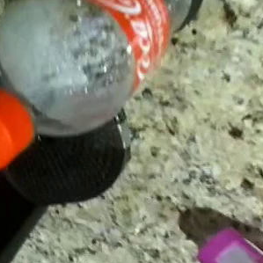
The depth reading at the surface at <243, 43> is 44 cm.
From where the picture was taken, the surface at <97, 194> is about 50 cm away.
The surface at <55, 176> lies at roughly 51 cm from the camera.
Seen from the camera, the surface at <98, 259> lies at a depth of 58 cm.
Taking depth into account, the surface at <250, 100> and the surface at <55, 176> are 15 cm apart.
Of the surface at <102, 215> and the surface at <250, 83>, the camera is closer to the surface at <250, 83>.
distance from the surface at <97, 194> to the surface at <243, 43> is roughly 15 cm
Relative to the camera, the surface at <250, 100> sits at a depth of 46 cm.
